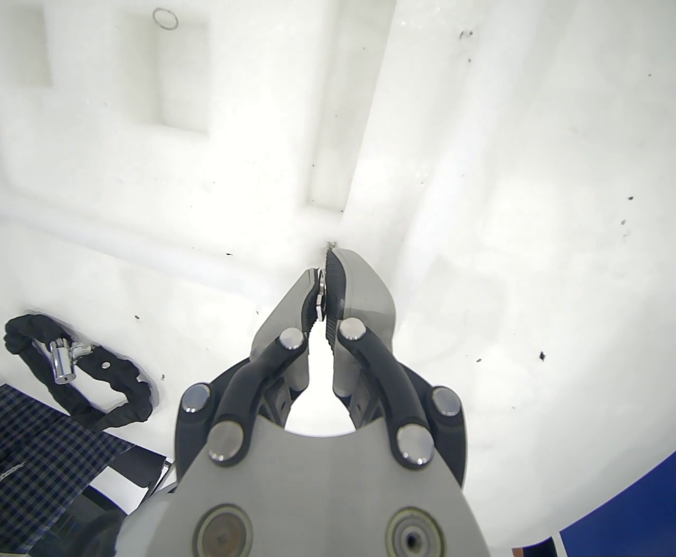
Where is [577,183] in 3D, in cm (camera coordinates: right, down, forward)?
(13.8, -4.6, 12.7)

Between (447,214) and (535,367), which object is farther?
(535,367)

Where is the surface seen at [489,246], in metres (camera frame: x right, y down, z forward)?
(0.100, -0.013, 0.152)

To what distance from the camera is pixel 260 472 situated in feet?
0.17

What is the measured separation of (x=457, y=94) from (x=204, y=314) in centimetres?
24.0

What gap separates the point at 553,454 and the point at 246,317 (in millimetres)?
323

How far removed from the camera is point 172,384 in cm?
28.7

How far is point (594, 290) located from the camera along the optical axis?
0.15 meters

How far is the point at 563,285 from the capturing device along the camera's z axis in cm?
15.2

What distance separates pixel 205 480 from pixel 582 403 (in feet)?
0.93

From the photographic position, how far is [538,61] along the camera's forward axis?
0.349ft

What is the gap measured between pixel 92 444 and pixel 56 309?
0.61 meters

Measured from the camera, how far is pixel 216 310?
220 millimetres

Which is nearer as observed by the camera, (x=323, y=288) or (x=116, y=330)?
(x=323, y=288)

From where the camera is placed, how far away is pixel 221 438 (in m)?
0.06

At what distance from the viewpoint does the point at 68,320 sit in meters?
0.27

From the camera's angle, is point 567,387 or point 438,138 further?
point 567,387

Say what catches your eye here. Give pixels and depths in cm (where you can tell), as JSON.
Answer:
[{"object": "small ring", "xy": [166, 18]}, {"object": "silver cylinder", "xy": [61, 362], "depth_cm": 24.7}, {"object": "small metal key", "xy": [320, 299], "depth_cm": 11.6}]
